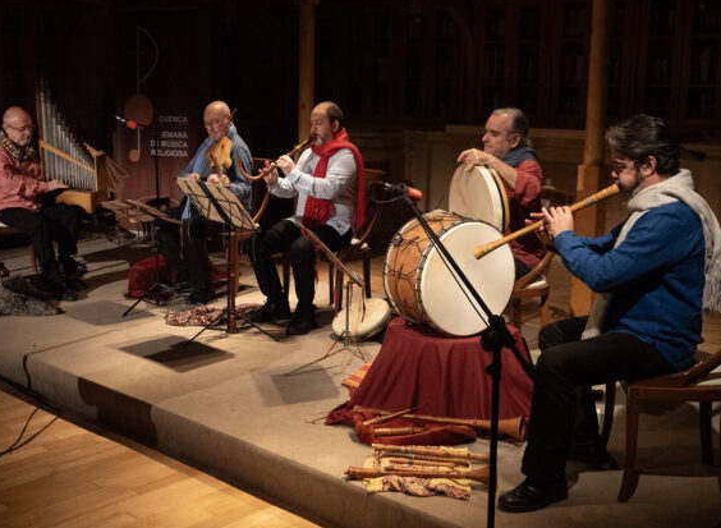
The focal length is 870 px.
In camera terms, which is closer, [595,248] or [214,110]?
[595,248]

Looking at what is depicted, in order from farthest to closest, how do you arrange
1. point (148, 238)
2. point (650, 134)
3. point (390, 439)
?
point (148, 238)
point (390, 439)
point (650, 134)

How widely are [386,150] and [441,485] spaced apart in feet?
18.5

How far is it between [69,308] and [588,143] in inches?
135

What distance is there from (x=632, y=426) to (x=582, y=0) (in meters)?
6.17

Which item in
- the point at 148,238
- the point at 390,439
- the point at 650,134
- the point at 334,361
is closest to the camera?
the point at 650,134

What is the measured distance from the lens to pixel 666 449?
354 centimetres

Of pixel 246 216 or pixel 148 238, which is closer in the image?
pixel 246 216

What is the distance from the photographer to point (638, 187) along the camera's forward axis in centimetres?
303

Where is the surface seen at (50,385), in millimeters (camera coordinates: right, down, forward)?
(-1656, 649, 4619)

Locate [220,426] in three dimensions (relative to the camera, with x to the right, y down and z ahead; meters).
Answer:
(-0.60, 0.70, 3.74)

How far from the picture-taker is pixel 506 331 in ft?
7.96

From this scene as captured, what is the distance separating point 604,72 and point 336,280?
6.48 ft

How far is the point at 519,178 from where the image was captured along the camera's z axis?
428 centimetres

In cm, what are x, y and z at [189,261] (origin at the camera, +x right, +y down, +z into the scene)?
(-113, -2, 576)

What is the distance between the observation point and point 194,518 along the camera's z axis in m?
3.31

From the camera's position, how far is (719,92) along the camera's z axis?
7.62 metres

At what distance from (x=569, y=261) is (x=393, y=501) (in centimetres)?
104

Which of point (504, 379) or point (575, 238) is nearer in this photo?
point (575, 238)

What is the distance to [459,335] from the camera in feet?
11.9

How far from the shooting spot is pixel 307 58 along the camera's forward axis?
6.69 meters

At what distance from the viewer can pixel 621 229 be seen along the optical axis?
10.1 ft

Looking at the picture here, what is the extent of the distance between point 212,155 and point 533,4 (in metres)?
4.21
